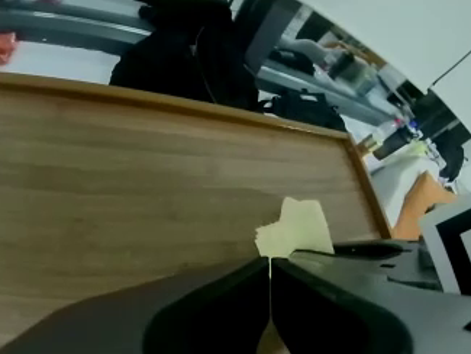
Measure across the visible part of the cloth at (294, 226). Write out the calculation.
Real span ≈ 6.2 cm
Opposite edges: (257, 230), (326, 223)
Span in pixels = √((326 − 257)² + (230 − 223)²) = 69 px
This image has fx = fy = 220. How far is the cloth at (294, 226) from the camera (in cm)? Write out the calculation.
Distance from the camera = focal length × real span / span in pixels = 220 × 6.2 / 69 = 19.8 cm
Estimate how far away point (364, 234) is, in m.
0.26
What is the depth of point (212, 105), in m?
0.22
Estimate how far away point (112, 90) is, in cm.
17.0
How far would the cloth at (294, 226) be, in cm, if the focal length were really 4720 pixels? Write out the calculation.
Distance from the camera = focal length × real span / span in pixels = 4720 × 6.2 / 69 = 424.1 cm
